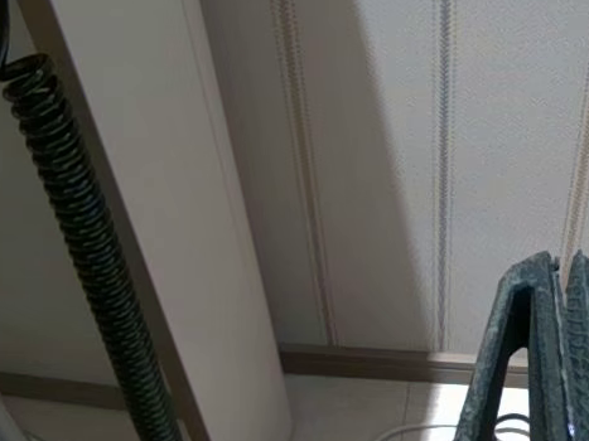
### For point <449, 129> and point <413, 271>, which is farther from the camera?
point <413, 271>

### Please tell me the depth of point <144, 373> as seen from the camera. (Unit: millimetres)
approximately 535 millimeters

### How much farther from the viewer is point <276, 407> than point <515, 57>, in millimetres?
approximately 234 millimeters

